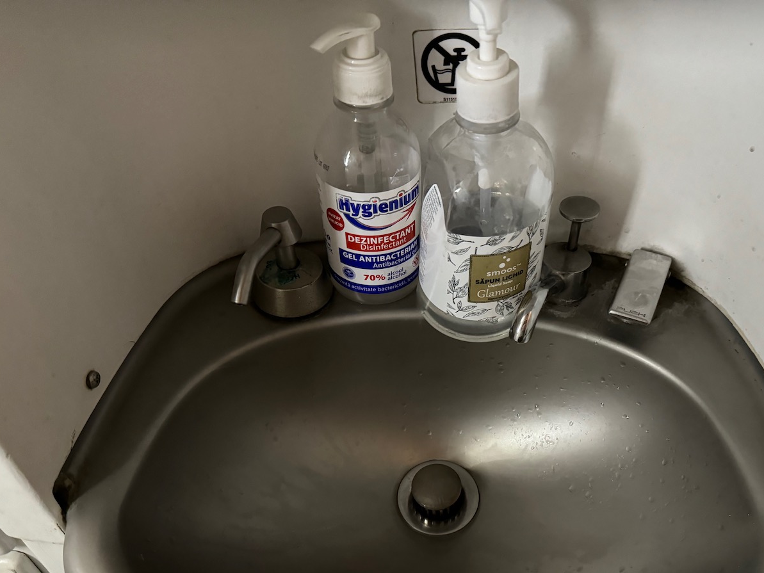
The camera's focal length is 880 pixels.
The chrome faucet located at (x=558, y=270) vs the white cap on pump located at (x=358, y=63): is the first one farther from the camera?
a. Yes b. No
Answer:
a
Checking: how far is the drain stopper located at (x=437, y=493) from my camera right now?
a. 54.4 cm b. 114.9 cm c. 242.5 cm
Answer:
a
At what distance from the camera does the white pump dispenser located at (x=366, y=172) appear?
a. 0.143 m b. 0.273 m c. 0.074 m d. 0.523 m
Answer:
d
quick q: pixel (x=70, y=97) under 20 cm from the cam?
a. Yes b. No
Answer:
b
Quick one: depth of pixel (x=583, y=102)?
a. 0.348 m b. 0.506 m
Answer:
b
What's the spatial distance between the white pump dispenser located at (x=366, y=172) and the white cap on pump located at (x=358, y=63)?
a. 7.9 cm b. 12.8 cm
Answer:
a
